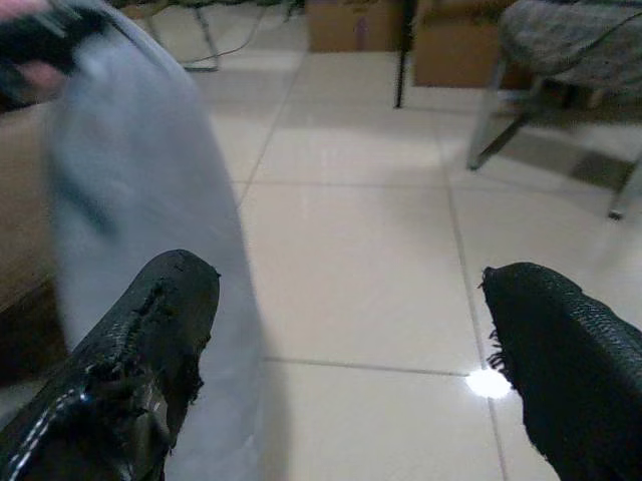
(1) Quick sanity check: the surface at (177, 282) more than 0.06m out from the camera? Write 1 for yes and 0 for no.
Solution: 1
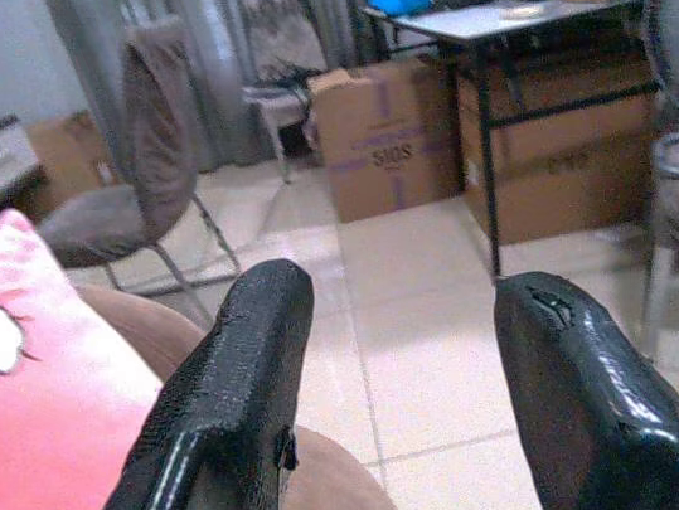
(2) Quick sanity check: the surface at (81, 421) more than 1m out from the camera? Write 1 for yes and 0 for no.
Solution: 0
